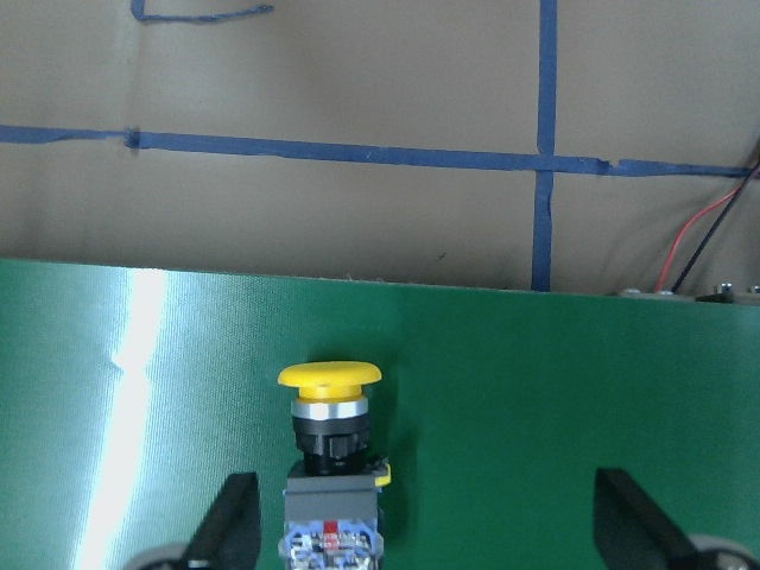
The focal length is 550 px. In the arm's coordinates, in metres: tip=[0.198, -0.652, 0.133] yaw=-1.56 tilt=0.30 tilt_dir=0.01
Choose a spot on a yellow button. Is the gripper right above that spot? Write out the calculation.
Yellow button: at (331, 378)
Going straight down, the gripper lands at: (412, 457)
Gap right in the picture ≈ -0.031 m
Gap up in the picture ≈ 0.031 m
Picture right, in the arm's axes = (cos(yaw), sin(yaw)) = (cos(-1.56), sin(-1.56)) = (0.011, -1.000)
Picture up, in the arm's axes = (-sin(yaw), cos(yaw)) = (1.000, 0.011)
Move = gap right * picture right + gap up * picture up = -0.031 * (0.011, -1.000) + 0.031 * (1.000, 0.011) = (0.031, 0.031) m
Target = tip + move = (0.198, -0.652) + (0.031, 0.031) = (0.229, -0.621) m
Distance to move = sqrt(0.031^2 + 0.031^2) = 0.044 m
Lined up (within 0.02 m)? 0.044 >= 0.02, so no
